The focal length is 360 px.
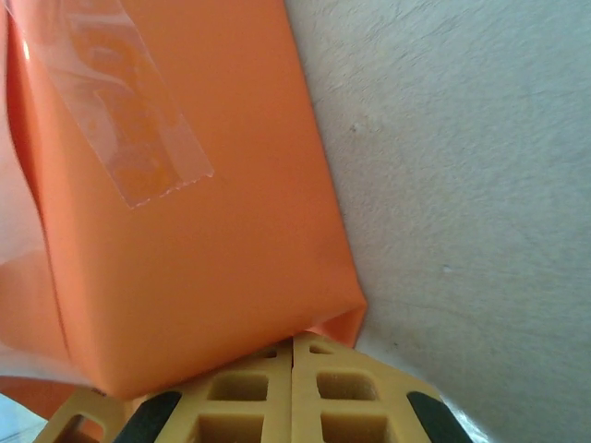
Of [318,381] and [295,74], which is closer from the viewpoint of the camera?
[318,381]

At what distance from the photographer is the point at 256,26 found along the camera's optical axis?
95mm

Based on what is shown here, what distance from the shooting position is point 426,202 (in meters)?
0.088

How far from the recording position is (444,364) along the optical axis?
8.8cm

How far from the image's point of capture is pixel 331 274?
0.093m

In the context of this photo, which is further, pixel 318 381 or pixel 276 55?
pixel 276 55

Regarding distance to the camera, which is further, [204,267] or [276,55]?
[276,55]

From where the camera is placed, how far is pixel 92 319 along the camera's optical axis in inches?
2.24

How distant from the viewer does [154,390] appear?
0.062 meters

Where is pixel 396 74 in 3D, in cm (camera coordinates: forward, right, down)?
(9.0, 2.6, -3.6)

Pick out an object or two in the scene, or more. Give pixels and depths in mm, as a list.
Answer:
- paper [185,258]: 67 mm

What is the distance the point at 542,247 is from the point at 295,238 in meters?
0.051

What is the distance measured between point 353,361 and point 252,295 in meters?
0.025

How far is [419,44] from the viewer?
8.6 cm

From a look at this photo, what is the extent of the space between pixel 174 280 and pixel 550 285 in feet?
0.239

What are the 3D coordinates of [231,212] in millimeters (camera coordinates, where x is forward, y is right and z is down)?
(75, -13, -1)

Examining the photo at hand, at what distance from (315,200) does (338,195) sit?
0.51 inches

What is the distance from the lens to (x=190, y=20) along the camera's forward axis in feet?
0.260
